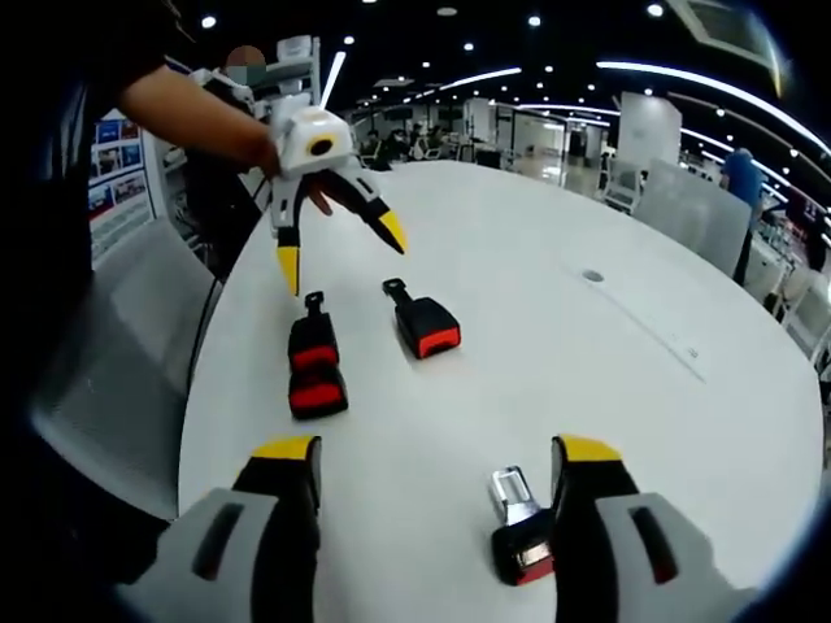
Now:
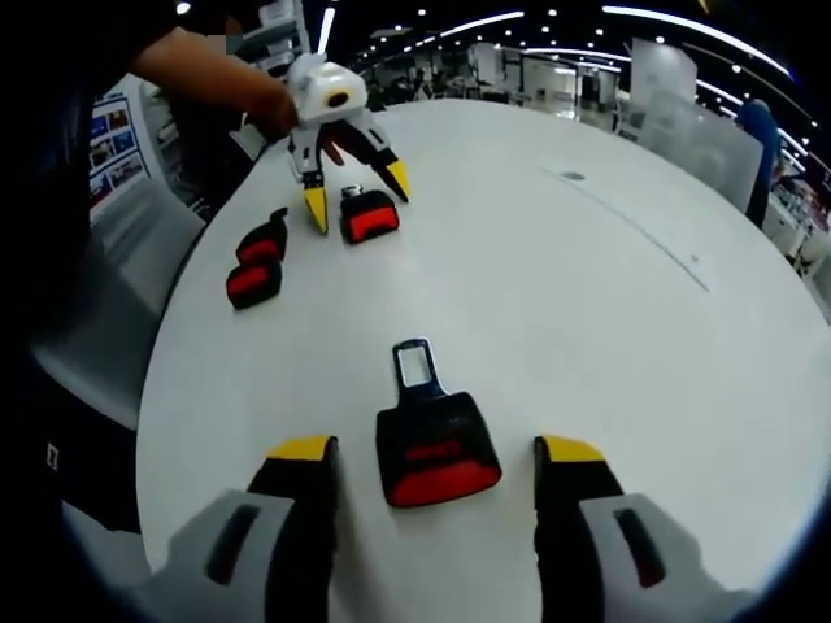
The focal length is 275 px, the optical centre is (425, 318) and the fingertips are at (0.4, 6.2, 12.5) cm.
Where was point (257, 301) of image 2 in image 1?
[326, 414]
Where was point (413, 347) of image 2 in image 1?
[507, 472]
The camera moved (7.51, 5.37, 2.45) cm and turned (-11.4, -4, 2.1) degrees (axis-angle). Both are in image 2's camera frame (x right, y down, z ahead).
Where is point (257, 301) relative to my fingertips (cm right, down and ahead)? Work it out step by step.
Same point in image 1: (326, 414)
Lens distortion: too large to triangulate
Depth by eye ≈ 20.5 cm
Right of the camera ≈ -14.5 cm
Down from the camera ≈ -1.4 cm
From the fingertips = (right, down, depth) - fingertips = (-14.5, -1.4, 20.5) - (0.4, 6.2, 12.5) = (-14.9, -7.6, 8.0) cm
Between the fingers? no
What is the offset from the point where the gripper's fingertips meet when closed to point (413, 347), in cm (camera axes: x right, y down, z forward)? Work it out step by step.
Same point in image 1: (507, 472)
Lens distortion: too large to triangulate
Depth by eye ≈ 16.4 cm
Right of the camera = (x - centre x) × depth / focal length = (413 - 425) × 16.4 / 275 = -0.7 cm
Down from the camera = (y - centre y) × depth / focal length = (347 - 318) × 16.4 / 275 = 1.7 cm
From the fingertips = (right, down, depth) - fingertips = (-0.7, 1.7, 16.4) - (0.4, 6.2, 12.5) = (-1.1, -4.5, 3.9) cm
Between the fingers? no
